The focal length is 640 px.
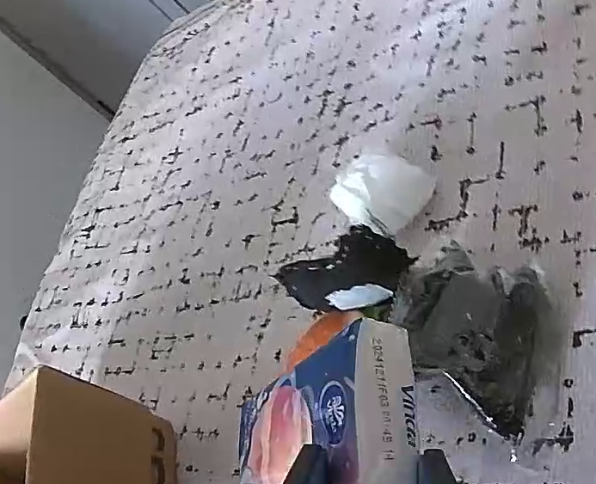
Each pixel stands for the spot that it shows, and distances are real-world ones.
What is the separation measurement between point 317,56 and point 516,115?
23.4 cm

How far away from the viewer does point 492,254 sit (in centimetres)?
28.2

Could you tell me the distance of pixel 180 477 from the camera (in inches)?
13.92

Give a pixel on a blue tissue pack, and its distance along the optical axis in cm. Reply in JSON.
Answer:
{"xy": [355, 427], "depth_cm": 13.3}

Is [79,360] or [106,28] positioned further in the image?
[106,28]

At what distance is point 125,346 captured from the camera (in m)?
0.47

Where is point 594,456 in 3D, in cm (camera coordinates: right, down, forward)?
(10.6, 7.6, 20.4)

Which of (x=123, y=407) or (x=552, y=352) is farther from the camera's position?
(x=123, y=407)

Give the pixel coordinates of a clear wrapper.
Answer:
(476, 332)

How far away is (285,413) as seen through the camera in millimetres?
168

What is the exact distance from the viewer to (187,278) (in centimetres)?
45.0

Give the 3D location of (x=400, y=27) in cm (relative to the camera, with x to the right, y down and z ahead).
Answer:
(7.2, -15.9, 45.1)

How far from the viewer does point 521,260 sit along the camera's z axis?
26.9 centimetres

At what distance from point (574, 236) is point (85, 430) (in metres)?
0.26

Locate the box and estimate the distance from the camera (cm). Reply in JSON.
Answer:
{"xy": [54, 453], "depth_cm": 29.7}

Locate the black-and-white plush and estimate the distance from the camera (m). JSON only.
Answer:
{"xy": [364, 229], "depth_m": 0.257}

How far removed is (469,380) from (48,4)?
5.350ft

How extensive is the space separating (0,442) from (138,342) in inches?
5.02

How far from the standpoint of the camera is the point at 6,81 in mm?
1611

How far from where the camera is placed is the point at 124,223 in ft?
1.92

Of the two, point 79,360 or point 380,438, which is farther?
point 79,360
